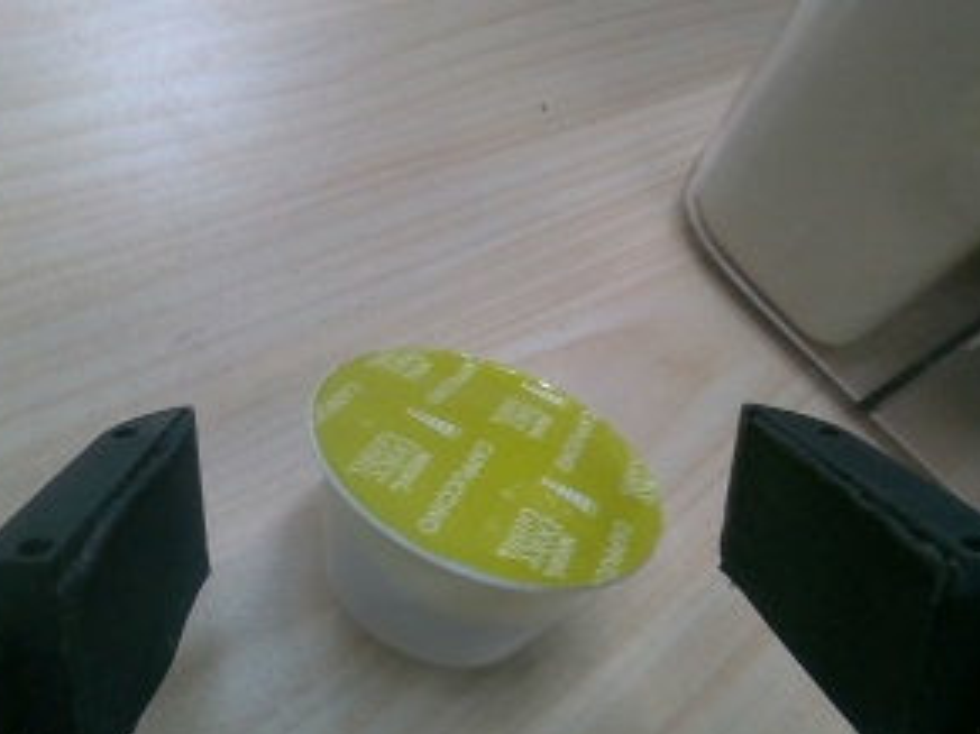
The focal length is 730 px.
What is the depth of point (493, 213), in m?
0.186
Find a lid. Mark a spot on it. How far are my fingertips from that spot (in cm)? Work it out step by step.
Where the fingertips would meet: at (456, 453), depth ≈ 11.4 cm
Lid: at (476, 462), depth ≈ 10.2 cm
Forward = object depth - fingertip depth = 10.2 - 11.4 = -1.2 cm
Right of the fingertips ≈ 0.2 cm
Down from the fingertips ≈ 0.1 cm
Distance = √(forward² + right² + down²) = √((-1.2)² + 0.2² + 0.1²) = 1.2 cm
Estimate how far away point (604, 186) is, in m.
0.200
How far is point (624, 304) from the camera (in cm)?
17.8
